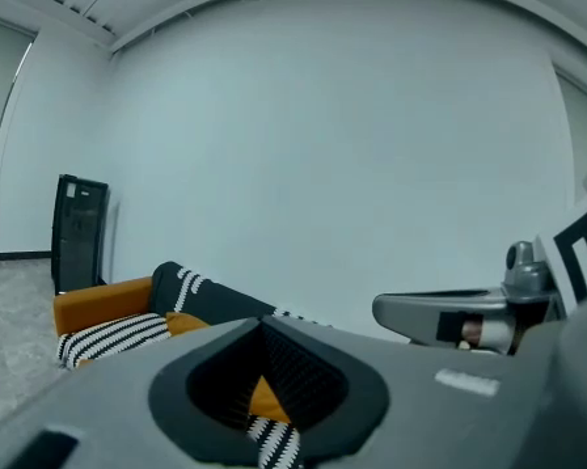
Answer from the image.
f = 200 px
distance camera to the point at (72, 262) - 95.1 centimeters.
farther from viewpoint the point at (160, 212) vs the point at (126, 338) - The point at (160, 212).
true distance the point at (98, 126) to the point at (126, 338) - 227.4 centimeters.
the point at (216, 176) vs the point at (98, 126) farther - The point at (98, 126).
lens-to-point at (392, 71) distance - 72.4 centimeters.
depth to the point at (317, 130) - 82.3 centimeters.
